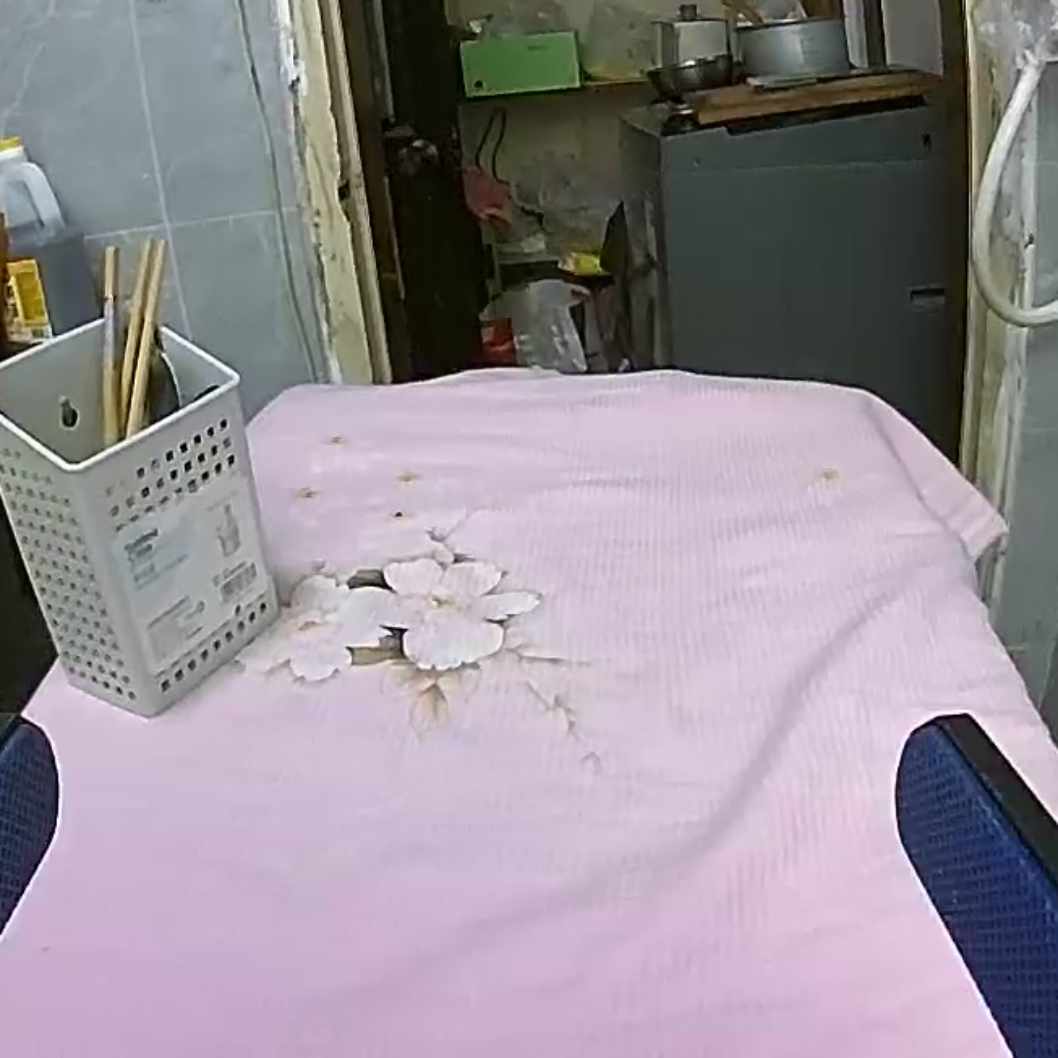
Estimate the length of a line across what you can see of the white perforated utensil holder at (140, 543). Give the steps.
Actual size: about 19.0 cm
Edge pixels: (80, 328), (203, 678)
Apparent size = sqrt((203 - 80)^2 + (678 - 328)^2) = 371 px
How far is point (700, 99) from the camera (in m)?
1.415
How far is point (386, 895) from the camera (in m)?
0.344
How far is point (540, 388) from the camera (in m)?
0.753
